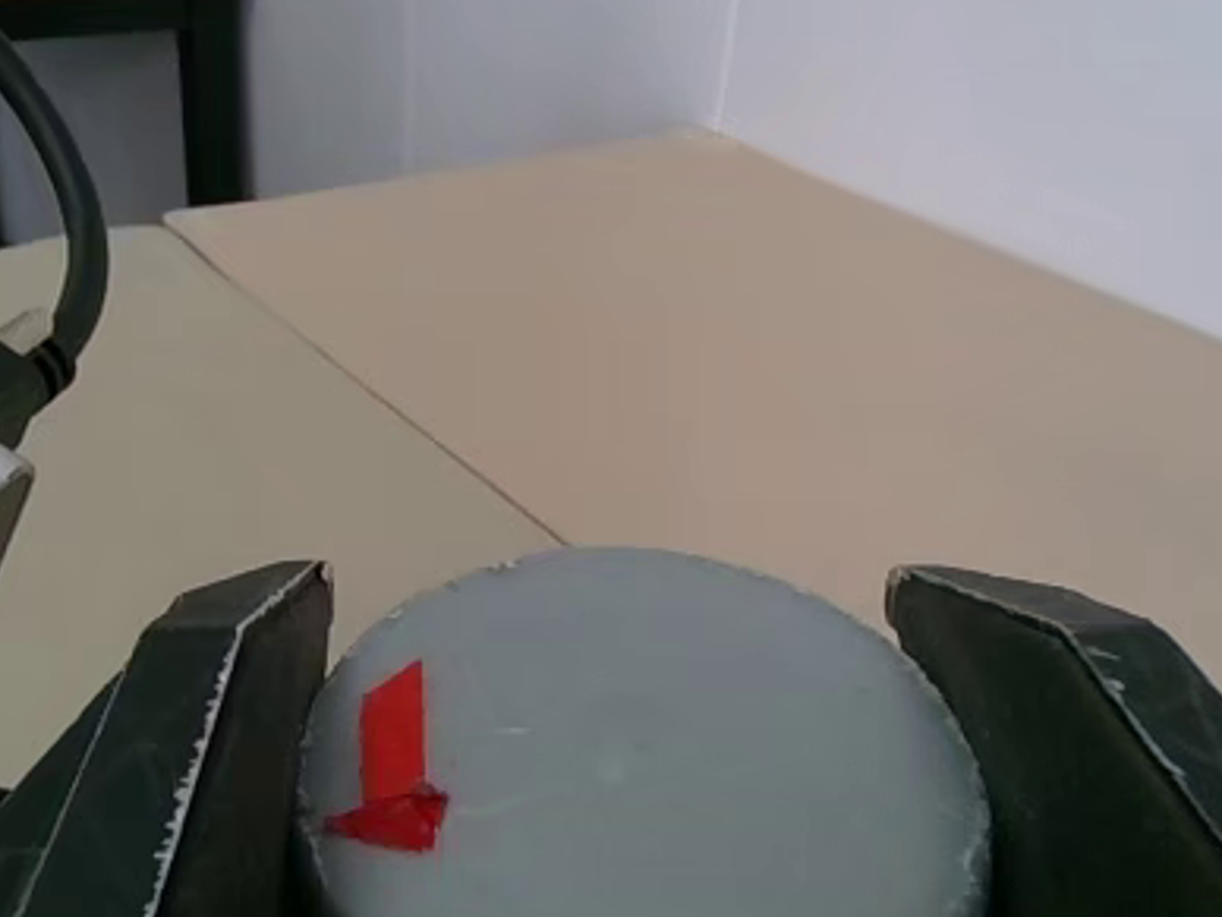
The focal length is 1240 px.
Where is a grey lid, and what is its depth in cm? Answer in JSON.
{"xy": [700, 883], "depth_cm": 7.3}
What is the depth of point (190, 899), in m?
0.060
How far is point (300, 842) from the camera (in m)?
0.078
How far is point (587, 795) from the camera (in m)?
0.078
